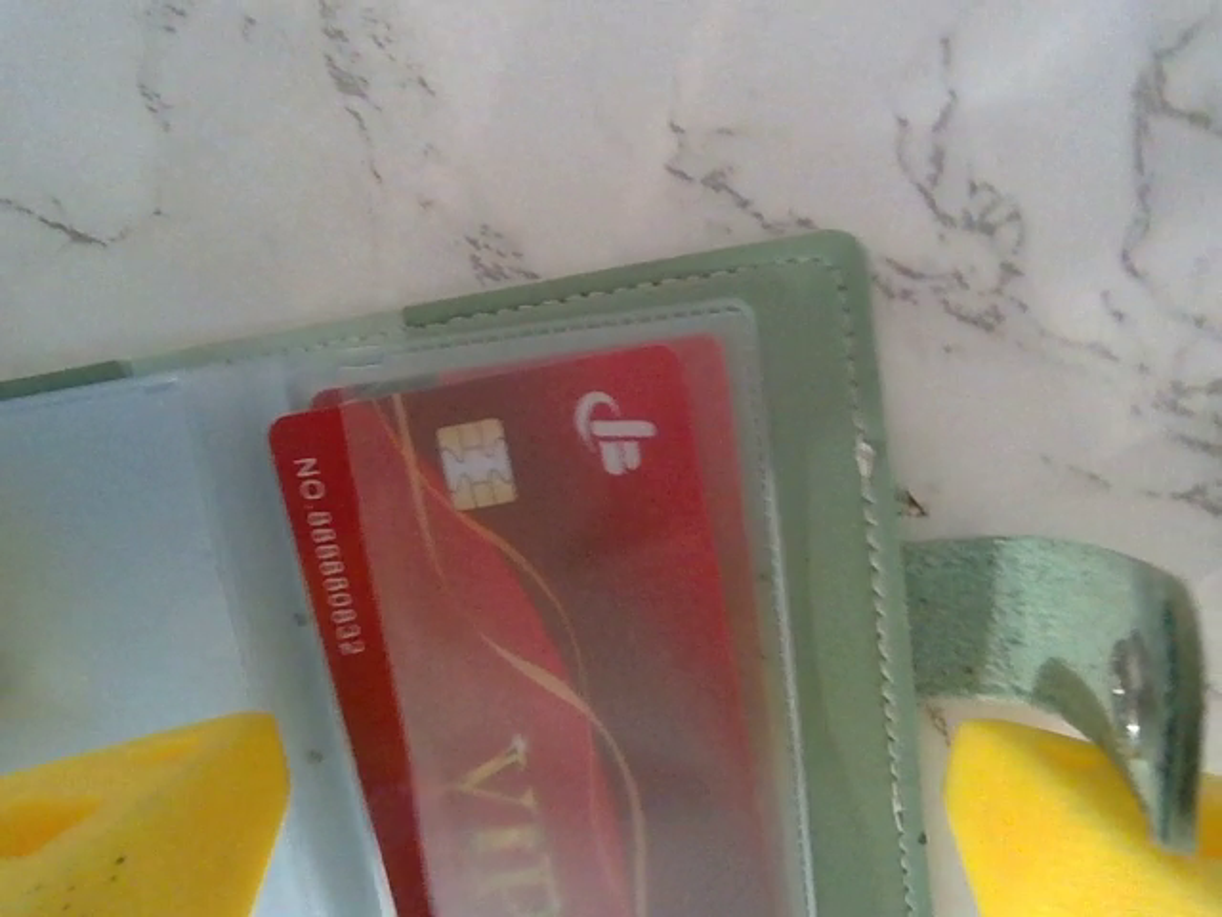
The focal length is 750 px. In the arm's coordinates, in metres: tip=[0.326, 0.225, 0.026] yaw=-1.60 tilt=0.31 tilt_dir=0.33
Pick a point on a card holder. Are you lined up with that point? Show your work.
Card holder: at (852, 438)
Going straight down, the gripper lands at: (621, 729)
Error right in the image ≈ 0.030 m
Error up in the image ≈ 0.039 m
Image right, in the arm's axes = (cos(yaw), sin(yaw)) = (cos(-1.60), sin(-1.60)) = (-0.029, -1.000)
Image up, in the arm's axes = (-sin(yaw), cos(yaw)) = (1.000, -0.029)
Move = error right × image right + error up × image up = 0.030 × (-0.029, -1.000) + 0.039 × (1.000, -0.029) = (0.038, -0.031) m
New position = tip + move = (0.326, 0.225) + (0.038, -0.031) = (0.364, 0.194) m
Distance to move = √(0.038² + (-0.031)²) = 0.049 m
Lined up (within 0.02 m)? 0.049 ≥ 0.02, so no
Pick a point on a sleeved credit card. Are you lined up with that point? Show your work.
Sleeved credit card: at (554, 554)
Going straight down, the gripper lands at: (621, 729)
Error right in the image ≈ -0.009 m
Error up in the image ≈ 0.024 m
Image right, in the arm's axes = (cos(yaw), sin(yaw)) = (cos(-1.60), sin(-1.60)) = (-0.029, -1.000)
Image up, in the arm's axes = (-sin(yaw), cos(yaw)) = (1.000, -0.029)
Move = error right × image right + error up × image up = -0.009 × (-0.029, -1.000) + 0.024 × (1.000, -0.029) = (0.024, 0.008) m
New position = tip + move = (0.326, 0.225) + (0.024, 0.008) = (0.350, 0.233) m
Distance to move = √(0.024² + 0.008²) = 0.025 m
Lined up (within 0.02 m)? 0.025 ≥ 0.02, so no
